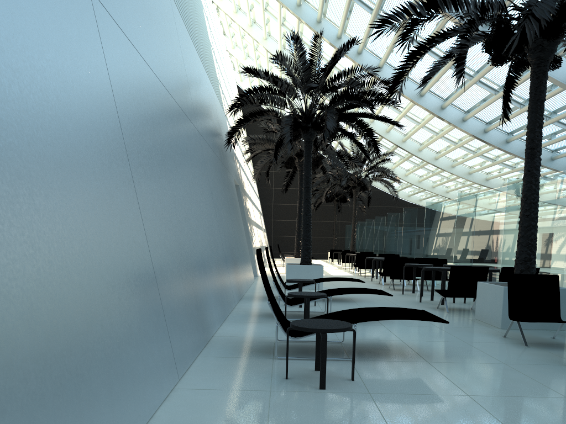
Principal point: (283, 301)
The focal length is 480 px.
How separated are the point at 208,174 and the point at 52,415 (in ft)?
24.8

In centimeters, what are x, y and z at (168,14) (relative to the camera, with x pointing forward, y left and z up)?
(790, 188, 471)

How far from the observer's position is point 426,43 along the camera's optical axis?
8.10 metres

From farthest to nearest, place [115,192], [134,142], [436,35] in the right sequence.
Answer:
[436,35] → [134,142] → [115,192]

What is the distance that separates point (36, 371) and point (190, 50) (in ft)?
32.2

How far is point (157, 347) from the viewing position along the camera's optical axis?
3.77 meters

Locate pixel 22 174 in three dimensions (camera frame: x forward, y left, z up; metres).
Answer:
(2.23, 1.20, 0.59)

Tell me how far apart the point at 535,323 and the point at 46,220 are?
707 centimetres

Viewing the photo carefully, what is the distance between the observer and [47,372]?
6.91 feet

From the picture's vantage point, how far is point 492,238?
458 inches

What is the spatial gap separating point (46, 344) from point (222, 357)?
302 centimetres

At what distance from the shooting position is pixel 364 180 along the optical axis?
81.9ft

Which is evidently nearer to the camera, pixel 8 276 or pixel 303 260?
pixel 8 276

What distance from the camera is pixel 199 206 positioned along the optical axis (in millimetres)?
7246

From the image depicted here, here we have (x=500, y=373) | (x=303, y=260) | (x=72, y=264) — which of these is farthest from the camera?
(x=303, y=260)

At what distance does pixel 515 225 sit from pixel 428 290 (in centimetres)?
392

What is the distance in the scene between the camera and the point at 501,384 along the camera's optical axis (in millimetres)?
4342

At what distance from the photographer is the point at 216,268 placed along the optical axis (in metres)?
7.74

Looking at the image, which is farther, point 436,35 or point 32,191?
point 436,35

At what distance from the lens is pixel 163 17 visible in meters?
7.32

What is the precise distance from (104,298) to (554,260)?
866 centimetres

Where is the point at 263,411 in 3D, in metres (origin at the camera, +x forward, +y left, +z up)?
(3.51, 0.14, -0.80)

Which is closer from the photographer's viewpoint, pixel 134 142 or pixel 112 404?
pixel 112 404
